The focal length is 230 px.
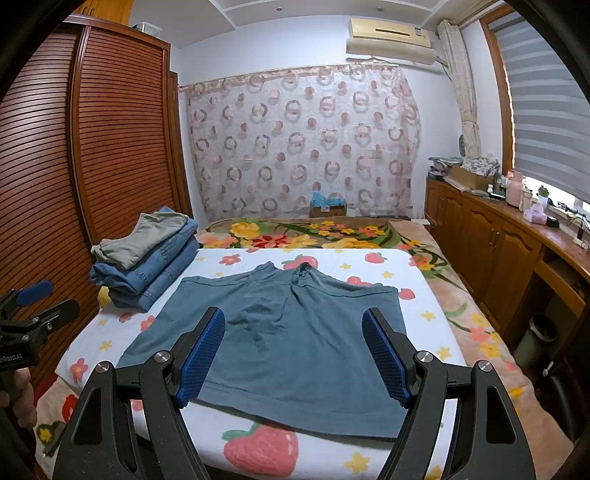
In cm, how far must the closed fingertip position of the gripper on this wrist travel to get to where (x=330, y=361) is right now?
10.7

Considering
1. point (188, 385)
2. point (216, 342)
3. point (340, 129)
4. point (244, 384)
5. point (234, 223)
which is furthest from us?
point (340, 129)

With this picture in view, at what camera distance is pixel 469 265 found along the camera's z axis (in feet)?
4.269

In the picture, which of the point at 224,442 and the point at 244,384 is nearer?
the point at 224,442

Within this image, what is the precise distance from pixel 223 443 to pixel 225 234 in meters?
1.286

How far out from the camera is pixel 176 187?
1.398 metres

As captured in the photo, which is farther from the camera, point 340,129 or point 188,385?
point 340,129

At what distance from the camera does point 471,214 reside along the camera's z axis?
1.257m

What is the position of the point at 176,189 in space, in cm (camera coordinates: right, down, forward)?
(-77.2, -43.6, 139.0)

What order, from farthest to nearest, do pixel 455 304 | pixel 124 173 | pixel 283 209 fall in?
pixel 283 209
pixel 124 173
pixel 455 304

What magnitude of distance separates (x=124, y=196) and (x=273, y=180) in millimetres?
1489

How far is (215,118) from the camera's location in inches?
77.55

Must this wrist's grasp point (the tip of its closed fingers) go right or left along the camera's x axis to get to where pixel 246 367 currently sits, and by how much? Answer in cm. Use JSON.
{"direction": "left", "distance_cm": 4.5}

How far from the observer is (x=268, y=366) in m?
0.203

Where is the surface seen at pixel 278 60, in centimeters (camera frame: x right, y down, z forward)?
(-12.8, -188.6, 166.1)

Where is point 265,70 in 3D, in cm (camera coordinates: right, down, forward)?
(-25.3, -178.7, 171.9)

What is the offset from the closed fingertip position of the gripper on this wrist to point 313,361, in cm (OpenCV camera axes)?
(2.0, 6.6, 7.8)

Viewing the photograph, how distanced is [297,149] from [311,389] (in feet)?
7.078

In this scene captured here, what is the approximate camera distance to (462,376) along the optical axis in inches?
2.40

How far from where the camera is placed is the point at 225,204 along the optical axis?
2353 mm

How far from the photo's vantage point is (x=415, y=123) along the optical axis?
1.709 m

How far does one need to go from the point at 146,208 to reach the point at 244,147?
130.3 cm

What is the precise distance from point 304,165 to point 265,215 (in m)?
0.646

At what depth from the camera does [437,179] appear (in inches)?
69.60

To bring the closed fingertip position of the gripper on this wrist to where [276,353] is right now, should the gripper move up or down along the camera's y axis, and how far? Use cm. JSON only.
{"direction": "down", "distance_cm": 6.1}

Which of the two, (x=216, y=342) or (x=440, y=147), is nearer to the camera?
(x=216, y=342)

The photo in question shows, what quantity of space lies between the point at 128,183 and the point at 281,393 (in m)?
1.224
